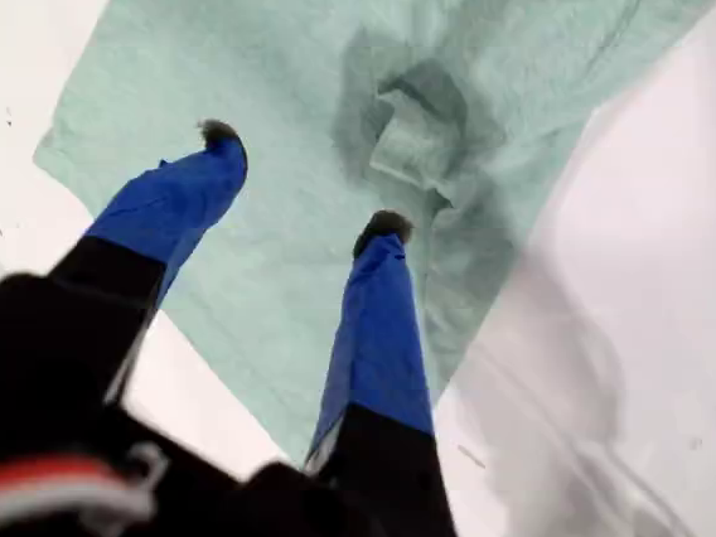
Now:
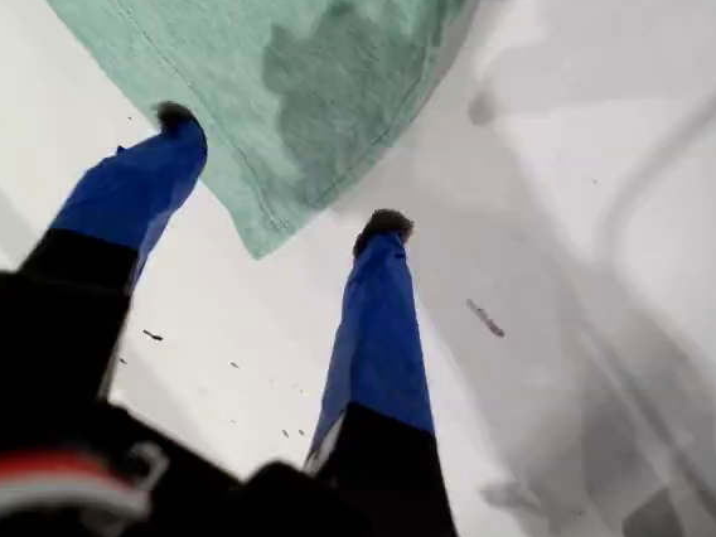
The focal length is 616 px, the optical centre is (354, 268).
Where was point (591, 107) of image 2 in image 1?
[507, 301]
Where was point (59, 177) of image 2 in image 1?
[180, 368]
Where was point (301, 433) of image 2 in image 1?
out of view
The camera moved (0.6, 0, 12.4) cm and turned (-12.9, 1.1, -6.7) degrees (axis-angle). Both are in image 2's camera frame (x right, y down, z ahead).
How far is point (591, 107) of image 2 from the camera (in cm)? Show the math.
Same point in image 1: (507, 301)
Lens distortion: small
With the camera's turn undone = (507, 301) rotated by (12.9, -1.1, 6.7) degrees = (499, 179)
Disparity in x = 499 - 591 = -92 px
Pixels from centre = 499 - 354 = 145 px
Depth = (focal length * move right - pixels from centre * move ahead) / disparity = (616 * 0.6 - 145 * 12.4) / (-92) = (369.6 - 1798) / (-92) = -1428.4 / (-92) = 15.5 cm
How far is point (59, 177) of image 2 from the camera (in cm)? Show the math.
Same point in image 1: (180, 368)
Lens distortion: small
With the camera's turn undone = (180, 368) rotated by (12.9, -1.1, 6.7) degrees = (166, 207)
Disparity in x = 166 - 59 = 107 px
Pixels from centre = 166 - 354 = -188 px
Depth = (focal length * move right - pixels from centre * move ahead) / disparity = (616 * 0.6 - (-188) * 12.4) / 107 = (369.6 - (-2331.2)) / 107 = 2700.8 / 107 = 25.2 cm
